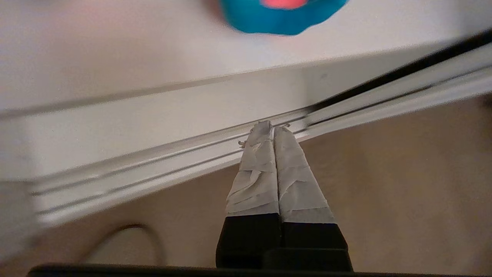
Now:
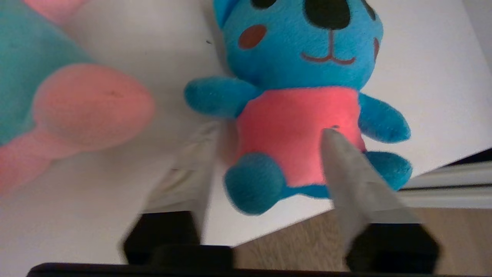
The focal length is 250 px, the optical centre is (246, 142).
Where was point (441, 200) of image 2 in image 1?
[401, 107]
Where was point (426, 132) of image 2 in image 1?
[378, 23]
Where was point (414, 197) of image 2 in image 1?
[381, 110]
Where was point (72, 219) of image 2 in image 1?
[98, 40]
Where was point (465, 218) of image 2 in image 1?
[435, 153]
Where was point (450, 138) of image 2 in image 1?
[399, 31]
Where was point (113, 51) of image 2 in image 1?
out of view
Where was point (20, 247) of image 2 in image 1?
[65, 52]
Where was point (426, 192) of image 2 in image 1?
[390, 103]
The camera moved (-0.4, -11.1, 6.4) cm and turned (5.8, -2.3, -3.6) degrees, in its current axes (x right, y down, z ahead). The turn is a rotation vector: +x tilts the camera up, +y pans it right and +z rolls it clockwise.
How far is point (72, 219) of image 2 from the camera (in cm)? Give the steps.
Same point in image 1: (98, 40)
Lens distortion: small
Corrected for the turn = (98, 40) rotated by (-5.8, 2.3, 3.6) degrees = (122, 62)
Parallax in y = 62 − 219 = -157 px
Pixels from centre = 62 − 142 = -80 px
Depth = (focal length × move down − pixels from centre × move ahead) / parallax = (250 × (-11.1) − (-80) × 6.4) / (-157) = (-2775 − (-512)) / (-157) = -2263 / (-157) = 14.4 cm
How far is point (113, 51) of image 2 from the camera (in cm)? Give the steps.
Same point in image 1: out of view, so can't triangulate
Depth by eye ≈ 17.5 cm
